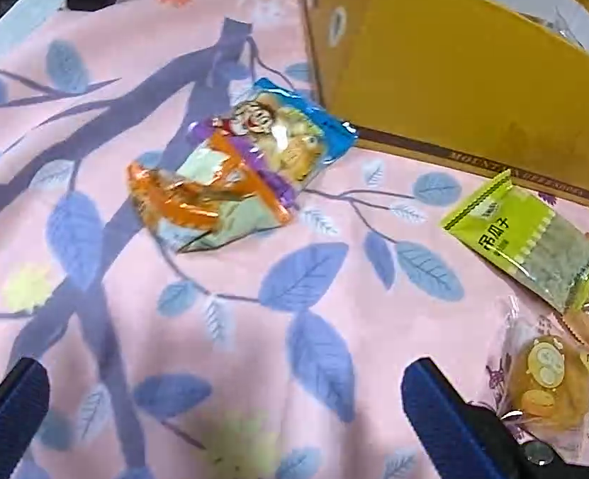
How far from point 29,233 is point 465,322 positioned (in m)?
0.228

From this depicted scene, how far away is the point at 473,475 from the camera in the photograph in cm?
7.5

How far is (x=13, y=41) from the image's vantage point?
0.846 ft

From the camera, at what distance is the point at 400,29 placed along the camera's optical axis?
0.655 ft

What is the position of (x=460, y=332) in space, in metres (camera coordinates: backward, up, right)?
(-0.217, -0.048, 0.089)

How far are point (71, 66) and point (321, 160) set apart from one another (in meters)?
0.172

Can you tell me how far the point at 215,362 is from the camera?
0.577ft

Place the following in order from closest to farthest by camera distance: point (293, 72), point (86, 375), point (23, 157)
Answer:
1. point (86, 375)
2. point (23, 157)
3. point (293, 72)

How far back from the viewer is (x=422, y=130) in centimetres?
25.8

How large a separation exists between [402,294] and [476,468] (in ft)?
0.486

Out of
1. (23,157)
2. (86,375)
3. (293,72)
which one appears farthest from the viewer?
(293,72)

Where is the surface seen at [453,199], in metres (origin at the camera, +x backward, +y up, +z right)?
(-0.271, 0.025, 0.104)

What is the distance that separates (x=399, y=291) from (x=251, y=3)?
27.5cm

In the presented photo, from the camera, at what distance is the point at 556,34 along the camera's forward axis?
0.193m

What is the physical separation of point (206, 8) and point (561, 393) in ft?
1.175

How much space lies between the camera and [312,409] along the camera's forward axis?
0.575ft

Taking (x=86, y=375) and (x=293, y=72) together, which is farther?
(x=293, y=72)

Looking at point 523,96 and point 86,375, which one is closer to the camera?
point 86,375

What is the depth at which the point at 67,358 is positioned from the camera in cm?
15.7

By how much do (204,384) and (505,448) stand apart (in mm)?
126

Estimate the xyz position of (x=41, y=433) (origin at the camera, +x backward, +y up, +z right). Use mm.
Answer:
(-137, -77, -96)

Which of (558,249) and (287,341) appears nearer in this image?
(287,341)

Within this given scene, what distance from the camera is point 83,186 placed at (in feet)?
0.669
